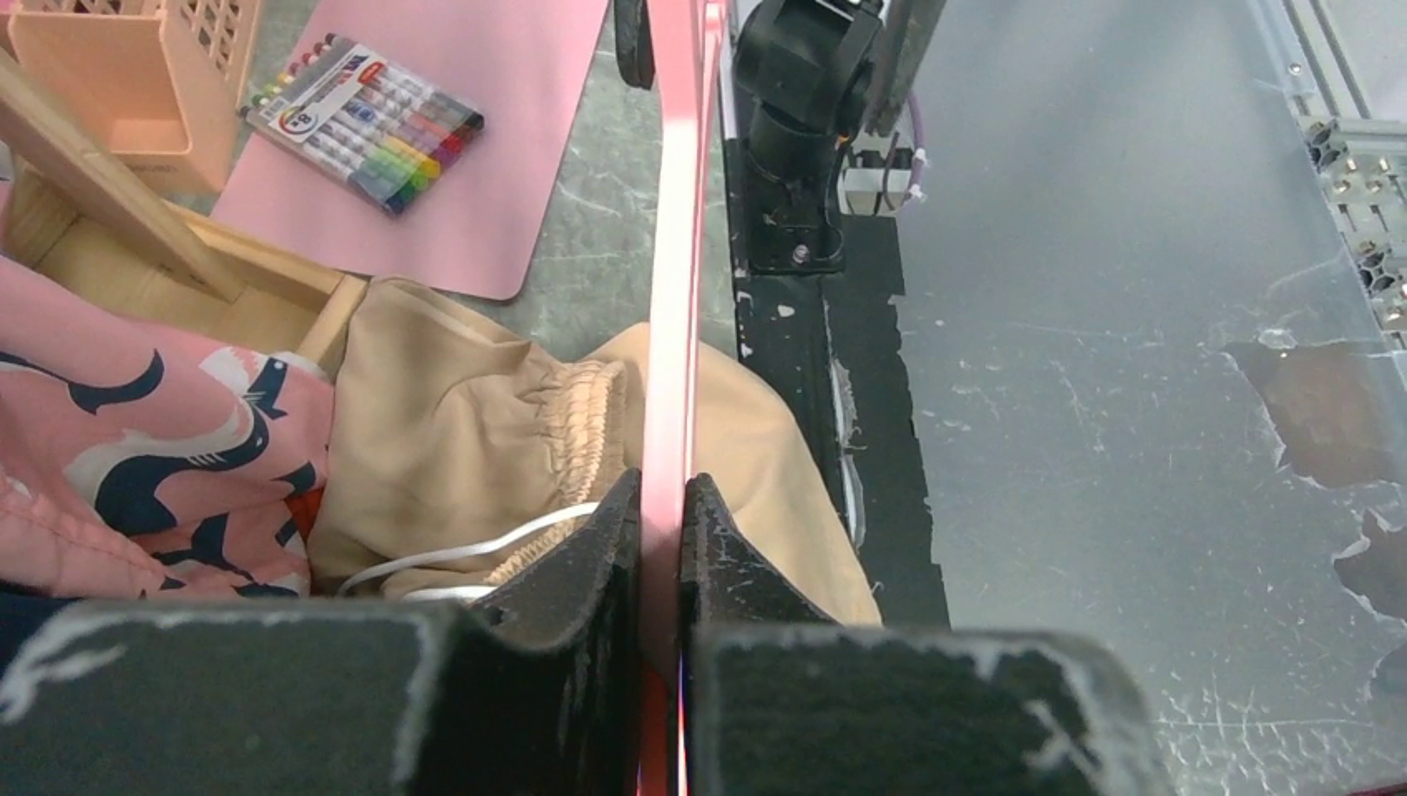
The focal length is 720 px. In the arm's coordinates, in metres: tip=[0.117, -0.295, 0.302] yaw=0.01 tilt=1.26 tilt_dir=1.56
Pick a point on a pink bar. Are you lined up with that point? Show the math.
Pink bar: pixel (672, 299)
Where the gripper would land if it went straight down: (672, 486)
Offset right in the picture ≈ -0.002 m
Offset up in the picture ≈ 0.023 m
Picture right, in the arm's axes = (cos(yaw), sin(yaw)) = (cos(0.01), sin(0.01)) = (1.000, 0.010)
Picture up, in the arm's axes = (-sin(yaw), cos(yaw)) = (-0.010, 1.000)
Move = offset right · picture right + offset up · picture up = -0.002 · (1.000, 0.010) + 0.023 · (-0.010, 1.000) = (-0.002, 0.023) m
New position = tip + move = (0.117, -0.295) + (-0.002, 0.023) = (0.115, -0.272) m
Length of the move = √((-0.002)² + 0.023²) = 0.023 m
Lined up (within 0.02 m)? 0.023 ≥ 0.02, so no
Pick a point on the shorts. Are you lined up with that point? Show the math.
Shorts: pixel (448, 448)
Where the gripper would land if it went straight down: (672, 486)
Offset right in the picture ≈ -0.115 m
Offset up in the picture ≈ 0.082 m
Picture right, in the arm's axes = (cos(yaw), sin(yaw)) = (cos(0.01), sin(0.01)) = (1.000, 0.010)
Picture up, in the arm's axes = (-sin(yaw), cos(yaw)) = (-0.010, 1.000)
Move = offset right · picture right + offset up · picture up = -0.115 · (1.000, 0.010) + 0.082 · (-0.010, 1.000) = (-0.116, 0.081) m
New position = tip + move = (0.117, -0.295) + (-0.116, 0.081) = (0.001, -0.214) m
Length of the move = √((-0.116)² + 0.081²) = 0.141 m
Lined up (within 0.02 m)? 0.141 ≥ 0.02, so no
